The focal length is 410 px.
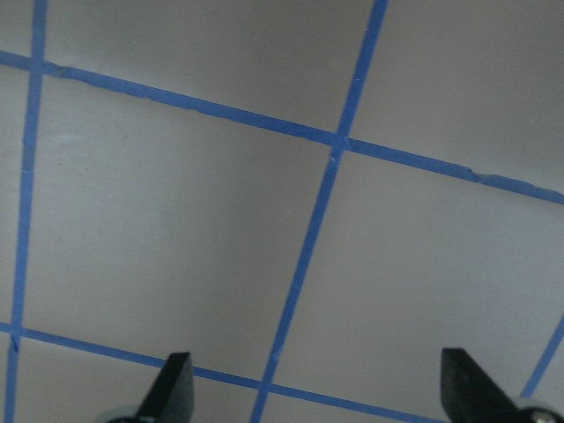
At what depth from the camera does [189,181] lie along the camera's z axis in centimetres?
33.3

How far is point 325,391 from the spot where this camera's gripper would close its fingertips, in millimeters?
260

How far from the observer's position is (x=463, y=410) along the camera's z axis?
0.12 m

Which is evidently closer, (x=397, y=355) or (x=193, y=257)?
(x=193, y=257)

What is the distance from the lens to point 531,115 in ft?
1.02

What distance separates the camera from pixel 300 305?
365 millimetres

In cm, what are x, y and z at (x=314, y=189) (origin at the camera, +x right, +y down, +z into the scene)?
(2.5, -1.8, 33.3)

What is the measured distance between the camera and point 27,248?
0.35m

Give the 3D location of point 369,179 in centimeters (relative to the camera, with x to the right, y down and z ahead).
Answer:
(6.9, -2.6, 32.9)

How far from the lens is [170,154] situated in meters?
0.33

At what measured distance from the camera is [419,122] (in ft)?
1.03

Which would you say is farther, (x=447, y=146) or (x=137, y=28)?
(x=447, y=146)

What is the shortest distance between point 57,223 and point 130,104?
4.81 inches

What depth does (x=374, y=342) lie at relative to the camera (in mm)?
374

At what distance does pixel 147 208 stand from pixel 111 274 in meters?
0.07

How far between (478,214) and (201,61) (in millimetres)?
251

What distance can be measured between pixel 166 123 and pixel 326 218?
0.15 metres

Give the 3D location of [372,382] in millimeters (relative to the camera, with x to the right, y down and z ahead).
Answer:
(84, 162, 387)

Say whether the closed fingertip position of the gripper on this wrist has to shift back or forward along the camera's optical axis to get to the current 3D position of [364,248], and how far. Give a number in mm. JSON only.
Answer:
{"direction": "forward", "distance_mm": 187}

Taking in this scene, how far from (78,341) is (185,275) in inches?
4.97

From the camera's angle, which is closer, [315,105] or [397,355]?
[315,105]

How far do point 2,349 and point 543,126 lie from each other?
20.15 inches

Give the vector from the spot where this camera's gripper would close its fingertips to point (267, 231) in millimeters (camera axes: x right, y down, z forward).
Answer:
(-26, -41, 185)

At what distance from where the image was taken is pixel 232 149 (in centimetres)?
32.5

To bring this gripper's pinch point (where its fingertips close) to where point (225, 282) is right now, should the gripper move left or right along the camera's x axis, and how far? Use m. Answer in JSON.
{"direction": "left", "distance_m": 0.063}
